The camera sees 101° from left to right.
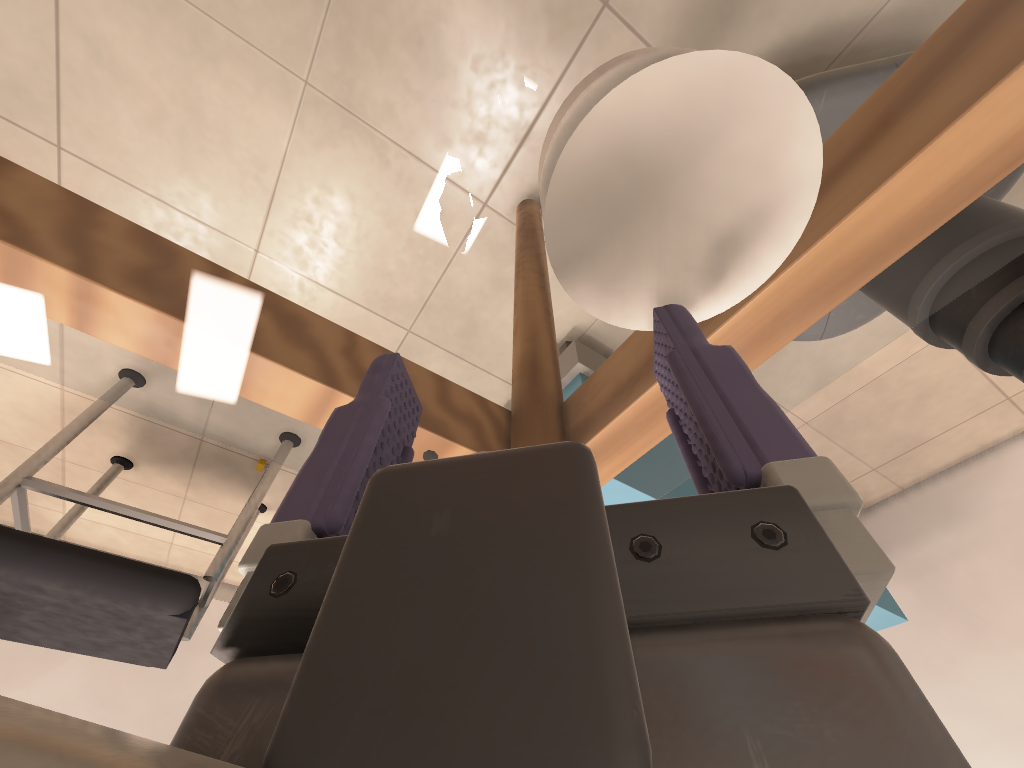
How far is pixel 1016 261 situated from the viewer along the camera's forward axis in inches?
17.29

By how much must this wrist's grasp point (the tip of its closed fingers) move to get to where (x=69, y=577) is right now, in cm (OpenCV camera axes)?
(-95.9, 42.5, 75.7)

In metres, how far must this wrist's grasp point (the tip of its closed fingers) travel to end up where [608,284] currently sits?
0.042

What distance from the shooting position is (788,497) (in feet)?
0.218

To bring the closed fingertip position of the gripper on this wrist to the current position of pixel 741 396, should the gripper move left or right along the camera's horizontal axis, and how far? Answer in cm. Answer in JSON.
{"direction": "right", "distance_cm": 4.8}

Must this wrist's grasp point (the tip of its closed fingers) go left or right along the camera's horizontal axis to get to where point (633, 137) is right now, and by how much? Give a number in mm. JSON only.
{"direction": "right", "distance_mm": 31}

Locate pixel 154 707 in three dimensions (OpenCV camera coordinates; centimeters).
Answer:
(-143.3, 129.7, 170.2)

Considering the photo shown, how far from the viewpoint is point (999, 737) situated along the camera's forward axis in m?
1.142

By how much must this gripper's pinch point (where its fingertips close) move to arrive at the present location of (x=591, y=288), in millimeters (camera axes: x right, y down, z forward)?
(24, -28, 3)

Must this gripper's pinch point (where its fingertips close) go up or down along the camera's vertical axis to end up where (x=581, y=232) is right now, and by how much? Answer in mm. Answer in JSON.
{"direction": "up", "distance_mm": 45}

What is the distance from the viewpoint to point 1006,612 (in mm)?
1227

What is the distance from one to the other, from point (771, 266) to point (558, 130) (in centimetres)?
9.3

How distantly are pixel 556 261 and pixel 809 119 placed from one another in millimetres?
85

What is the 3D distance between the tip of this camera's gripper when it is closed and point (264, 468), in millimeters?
1679

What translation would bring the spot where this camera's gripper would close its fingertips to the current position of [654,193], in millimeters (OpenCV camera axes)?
(41, -55, -18)

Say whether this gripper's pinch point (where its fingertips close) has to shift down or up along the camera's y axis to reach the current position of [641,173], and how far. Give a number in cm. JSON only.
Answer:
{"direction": "up", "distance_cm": 5.9}

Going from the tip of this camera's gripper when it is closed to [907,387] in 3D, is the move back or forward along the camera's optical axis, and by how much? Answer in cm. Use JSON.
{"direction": "forward", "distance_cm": 109.8}

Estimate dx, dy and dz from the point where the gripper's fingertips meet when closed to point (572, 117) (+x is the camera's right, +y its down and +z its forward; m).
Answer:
(0.016, -0.090, -0.002)

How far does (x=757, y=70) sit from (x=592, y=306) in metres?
0.083

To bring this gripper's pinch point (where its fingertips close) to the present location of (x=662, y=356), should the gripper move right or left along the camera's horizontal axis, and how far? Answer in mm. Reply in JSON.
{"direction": "right", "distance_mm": 43}
